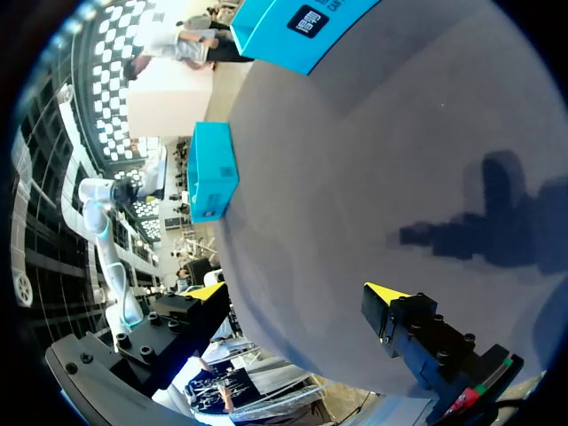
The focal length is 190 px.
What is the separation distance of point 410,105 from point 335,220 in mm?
205

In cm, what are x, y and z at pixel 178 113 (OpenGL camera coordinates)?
(-349.5, 311.9, -408.3)

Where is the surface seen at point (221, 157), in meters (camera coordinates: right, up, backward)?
(-0.264, 0.213, -0.596)

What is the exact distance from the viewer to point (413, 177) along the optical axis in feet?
0.61

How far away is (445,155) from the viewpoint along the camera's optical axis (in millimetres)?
147

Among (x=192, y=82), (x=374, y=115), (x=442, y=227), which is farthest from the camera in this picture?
(x=192, y=82)

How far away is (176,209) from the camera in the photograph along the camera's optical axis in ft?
20.45

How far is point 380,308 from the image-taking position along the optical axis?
81 millimetres

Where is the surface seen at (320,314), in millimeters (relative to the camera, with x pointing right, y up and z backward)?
(50, -197, -343)

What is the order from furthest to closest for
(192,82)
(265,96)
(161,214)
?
1. (161,214)
2. (192,82)
3. (265,96)

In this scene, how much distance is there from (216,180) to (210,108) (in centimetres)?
506.0

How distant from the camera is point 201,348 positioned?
0.06 meters

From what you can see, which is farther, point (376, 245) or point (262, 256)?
point (262, 256)

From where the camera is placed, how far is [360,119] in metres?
0.23

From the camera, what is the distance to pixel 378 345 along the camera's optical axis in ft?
0.77

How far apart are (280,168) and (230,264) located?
0.60m

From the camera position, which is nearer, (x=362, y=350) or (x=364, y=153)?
(x=364, y=153)

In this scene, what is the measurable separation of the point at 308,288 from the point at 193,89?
227.63 inches

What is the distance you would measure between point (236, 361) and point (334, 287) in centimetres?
446.8

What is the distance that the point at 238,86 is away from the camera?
259.1 centimetres

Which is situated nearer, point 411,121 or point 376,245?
point 411,121

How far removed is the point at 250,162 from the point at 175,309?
50.6 centimetres

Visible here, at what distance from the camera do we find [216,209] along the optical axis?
0.73m
